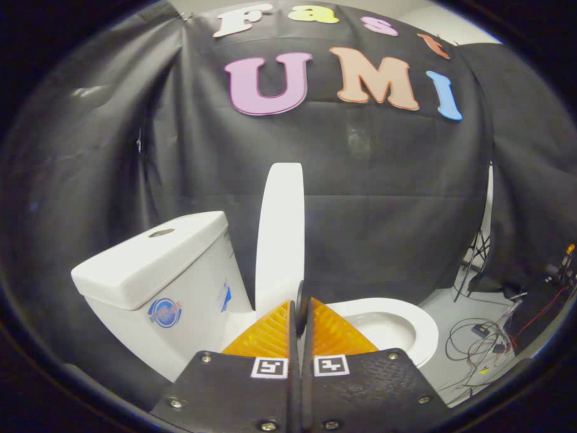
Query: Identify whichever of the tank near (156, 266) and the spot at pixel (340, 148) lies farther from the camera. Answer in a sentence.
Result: Of the tank near (156, 266) and the spot at pixel (340, 148), the one with the larger depth is the spot at pixel (340, 148).
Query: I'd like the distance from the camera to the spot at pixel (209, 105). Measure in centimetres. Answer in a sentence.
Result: Seen from the camera, the spot at pixel (209, 105) lies at a depth of 61.7 cm.
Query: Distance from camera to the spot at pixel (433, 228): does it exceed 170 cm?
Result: nope
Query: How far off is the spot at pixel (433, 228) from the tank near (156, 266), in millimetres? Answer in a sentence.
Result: The actual distance between the tank near (156, 266) and the spot at pixel (433, 228) is close to 890 mm.
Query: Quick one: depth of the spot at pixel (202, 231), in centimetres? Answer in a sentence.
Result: From where the picture was taken, the spot at pixel (202, 231) is about 31.2 cm away.
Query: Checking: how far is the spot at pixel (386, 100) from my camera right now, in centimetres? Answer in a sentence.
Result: The distance between the lens and the spot at pixel (386, 100) is 58.7 cm.
